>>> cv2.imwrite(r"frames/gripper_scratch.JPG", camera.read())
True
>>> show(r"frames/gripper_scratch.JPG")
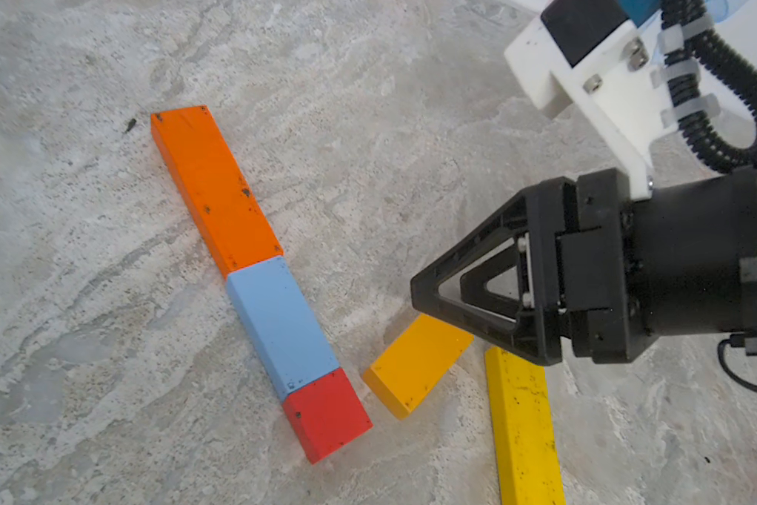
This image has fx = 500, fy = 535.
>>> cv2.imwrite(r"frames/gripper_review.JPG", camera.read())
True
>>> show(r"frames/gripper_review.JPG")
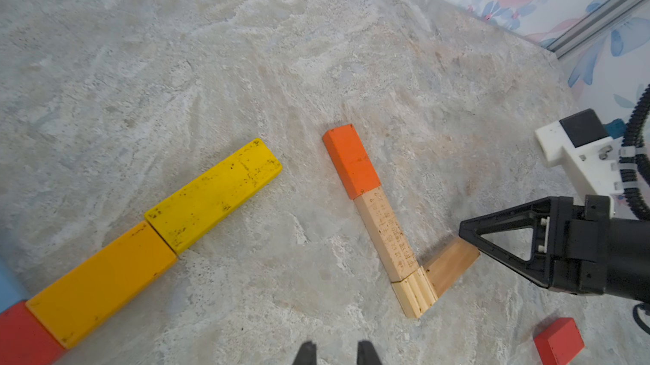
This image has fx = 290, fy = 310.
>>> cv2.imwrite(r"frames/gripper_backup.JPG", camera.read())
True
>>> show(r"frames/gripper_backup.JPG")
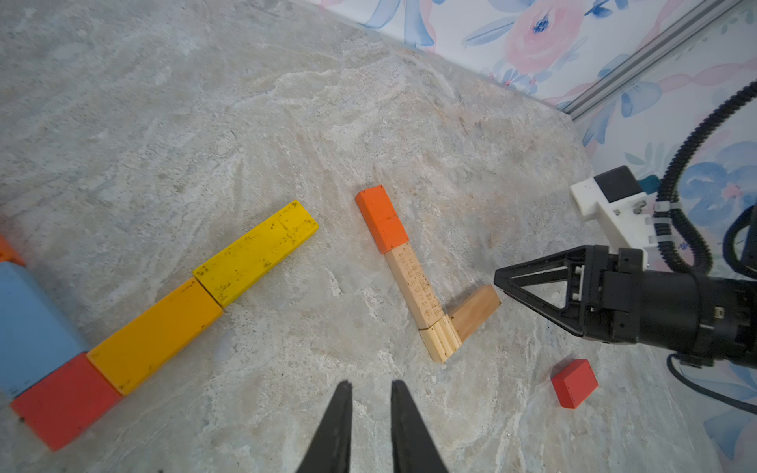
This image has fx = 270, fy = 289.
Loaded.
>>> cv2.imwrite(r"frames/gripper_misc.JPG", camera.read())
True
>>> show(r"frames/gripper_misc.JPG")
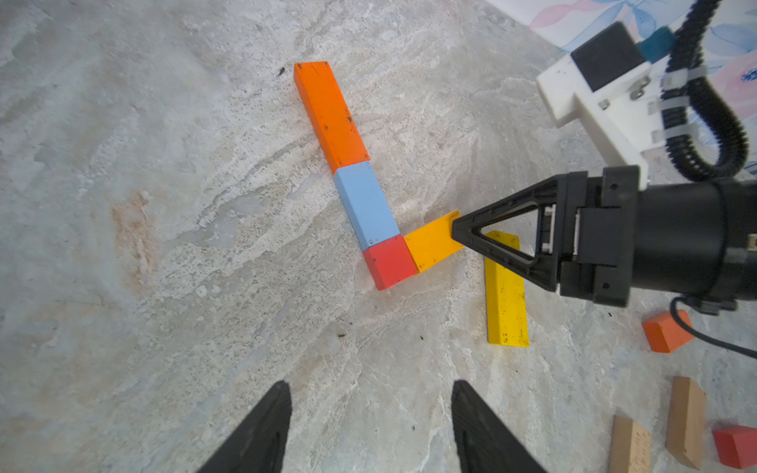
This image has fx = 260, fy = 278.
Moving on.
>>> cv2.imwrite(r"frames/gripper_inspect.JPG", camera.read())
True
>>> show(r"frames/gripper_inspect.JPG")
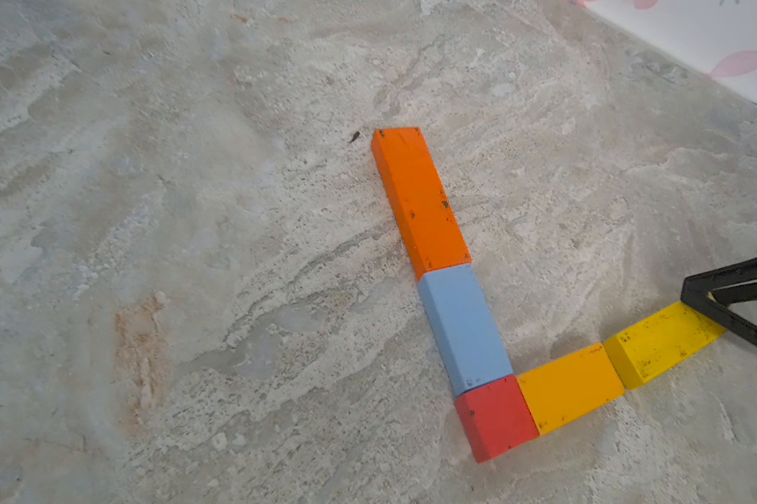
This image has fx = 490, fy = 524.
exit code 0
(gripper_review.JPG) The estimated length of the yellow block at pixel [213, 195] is 8.8 centimeters.
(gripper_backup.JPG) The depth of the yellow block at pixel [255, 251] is 19.4 centimeters.
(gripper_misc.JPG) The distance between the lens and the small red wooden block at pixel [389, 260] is 19.1 centimeters.
